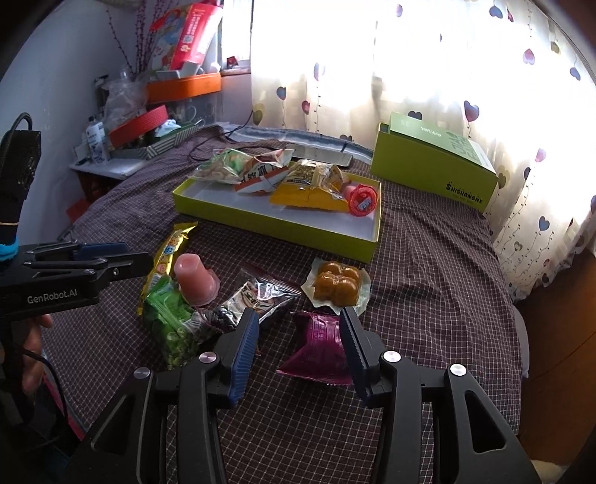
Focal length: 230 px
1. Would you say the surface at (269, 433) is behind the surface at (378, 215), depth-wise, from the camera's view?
No
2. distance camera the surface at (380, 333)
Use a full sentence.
The camera depth at the surface at (380, 333) is 19.4 cm.
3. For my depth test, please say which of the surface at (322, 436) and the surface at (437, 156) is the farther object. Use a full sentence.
Between the surface at (322, 436) and the surface at (437, 156), the object deeper in the scene is the surface at (437, 156).
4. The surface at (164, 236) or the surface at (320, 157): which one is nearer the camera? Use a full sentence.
When the surface at (164, 236) and the surface at (320, 157) are compared by distance to the camera, the closer is the surface at (164, 236).
